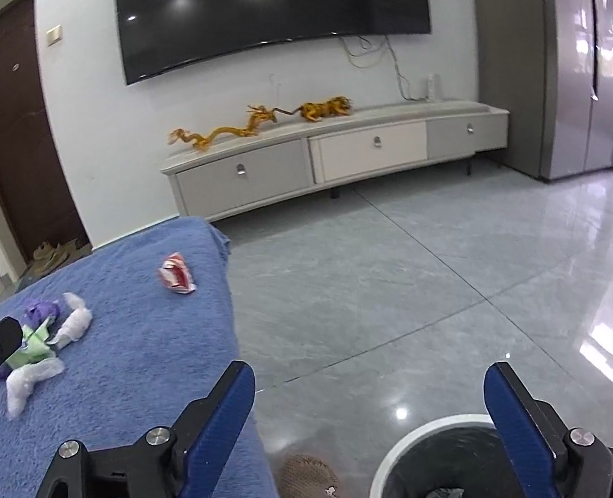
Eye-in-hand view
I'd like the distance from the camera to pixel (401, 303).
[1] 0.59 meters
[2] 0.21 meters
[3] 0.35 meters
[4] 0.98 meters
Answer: 4
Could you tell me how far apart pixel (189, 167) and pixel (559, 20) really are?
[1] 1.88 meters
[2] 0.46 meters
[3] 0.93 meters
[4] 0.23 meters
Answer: 1
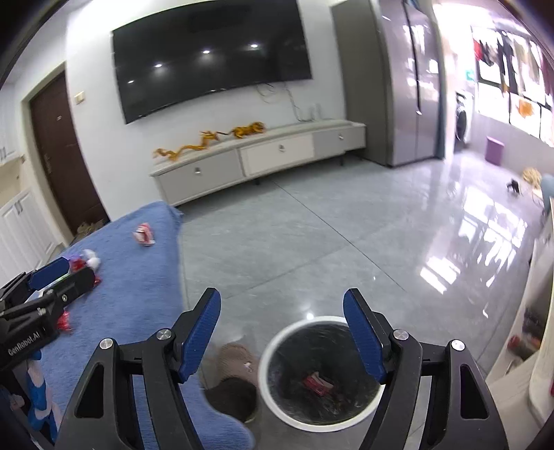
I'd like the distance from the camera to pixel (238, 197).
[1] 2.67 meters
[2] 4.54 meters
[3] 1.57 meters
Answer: 3
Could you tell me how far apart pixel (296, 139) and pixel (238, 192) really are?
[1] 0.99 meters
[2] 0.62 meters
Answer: 2
